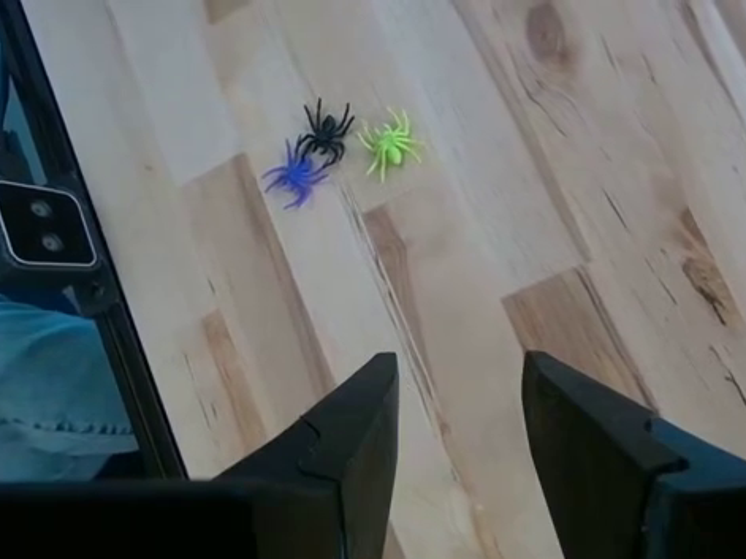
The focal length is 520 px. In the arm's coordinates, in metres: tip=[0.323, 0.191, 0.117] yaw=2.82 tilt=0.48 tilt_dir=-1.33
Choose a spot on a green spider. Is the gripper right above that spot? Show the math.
Green spider: at (388, 143)
Going straight down, the gripper lands at: (517, 337)
Offset right in the picture ≈ -0.059 m
Offset up in the picture ≈ 0.091 m
Picture right, in the arm's axes = (cos(yaw), sin(yaw)) = (cos(2.82), sin(2.82)) = (-0.949, 0.316)
Picture up, in the arm's axes = (-sin(yaw), cos(yaw)) = (-0.316, -0.949)
Move = offset right × picture right + offset up × picture up = -0.059 × (-0.949, 0.316) + 0.091 × (-0.316, -0.949) = (0.027, -0.105) m
Target = tip + move = (0.323, 0.191) + (0.027, -0.105) = (0.350, 0.086) m
Distance to move = √(0.027² + (-0.105)²) = 0.108 m
Lined up (within 0.02 m)? 0.108 ≥ 0.02, so no
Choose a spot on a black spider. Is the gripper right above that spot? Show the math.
Black spider: at (322, 141)
Going straight down, the gripper lands at: (517, 337)
Offset right in the picture ≈ -0.093 m
Offset up in the picture ≈ 0.096 m
Picture right, in the arm's axes = (cos(yaw), sin(yaw)) = (cos(2.82), sin(2.82)) = (-0.949, 0.316)
Picture up, in the arm's axes = (-sin(yaw), cos(yaw)) = (-0.316, -0.949)
Move = offset right × picture right + offset up × picture up = -0.093 × (-0.949, 0.316) + 0.096 × (-0.316, -0.949) = (0.058, -0.120) m
Target = tip + move = (0.323, 0.191) + (0.058, -0.120) = (0.381, 0.071) m
Distance to move = √(0.058² + (-0.120)²) = 0.133 m
Lined up (within 0.02 m)? 0.133 ≥ 0.02, so no
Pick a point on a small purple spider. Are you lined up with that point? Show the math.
Small purple spider: at (298, 176)
Going straight down, the gripper lands at: (517, 337)
Offset right in the picture ≈ -0.106 m
Offset up in the picture ≈ 0.078 m
Picture right, in the arm's axes = (cos(yaw), sin(yaw)) = (cos(2.82), sin(2.82)) = (-0.949, 0.316)
Picture up, in the arm's axes = (-sin(yaw), cos(yaw)) = (-0.316, -0.949)
Move = offset right × picture right + offset up × picture up = -0.106 × (-0.949, 0.316) + 0.078 × (-0.316, -0.949) = (0.076, -0.108) m
Target = tip + move = (0.323, 0.191) + (0.076, -0.108) = (0.399, 0.083) m
Distance to move = √(0.076² + (-0.108)²) = 0.132 m
Lined up (within 0.02 m)? 0.132 ≥ 0.02, so no
